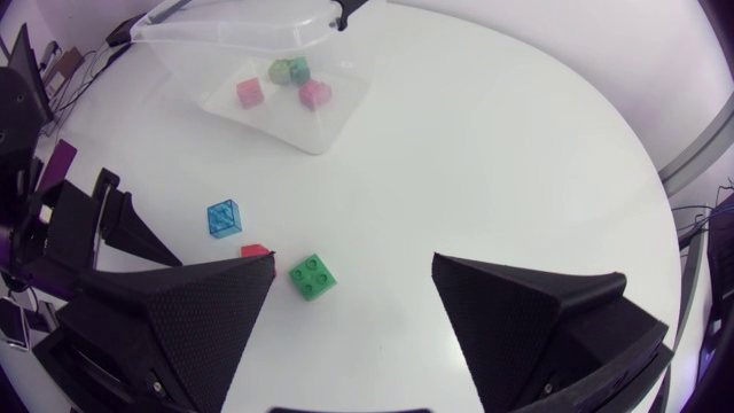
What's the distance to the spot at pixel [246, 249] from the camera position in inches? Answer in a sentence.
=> Its depth is about 8.6 inches.
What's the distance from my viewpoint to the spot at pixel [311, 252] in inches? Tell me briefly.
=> Depth: 9.8 inches.
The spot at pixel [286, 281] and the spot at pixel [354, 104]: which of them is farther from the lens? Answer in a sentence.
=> The spot at pixel [354, 104] is farther.
